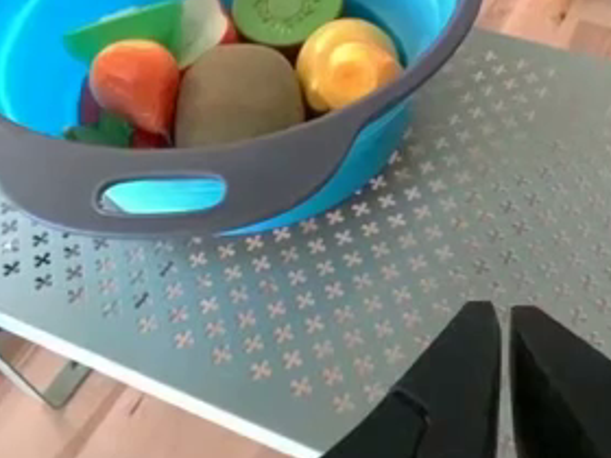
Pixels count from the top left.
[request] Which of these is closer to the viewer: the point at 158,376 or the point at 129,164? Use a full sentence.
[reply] Between the point at 129,164 and the point at 158,376, the nearer to the camera turns out to be the point at 129,164.
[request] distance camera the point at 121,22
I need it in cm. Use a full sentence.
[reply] From where the picture was taken, the point at 121,22 is about 28.6 centimetres away.
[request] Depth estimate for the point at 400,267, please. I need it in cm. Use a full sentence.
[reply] The camera is separated from the point at 400,267 by 27.1 centimetres.
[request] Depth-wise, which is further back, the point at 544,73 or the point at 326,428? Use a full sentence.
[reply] Between the point at 326,428 and the point at 544,73, the one that lies farther from the camera is the point at 544,73.
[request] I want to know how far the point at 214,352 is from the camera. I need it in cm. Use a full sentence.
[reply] The point at 214,352 lies at roughly 26.1 centimetres from the camera.
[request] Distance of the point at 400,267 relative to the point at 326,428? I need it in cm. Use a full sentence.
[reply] Measured in 3D, the distance from the point at 326,428 to the point at 400,267 is 6.8 centimetres.
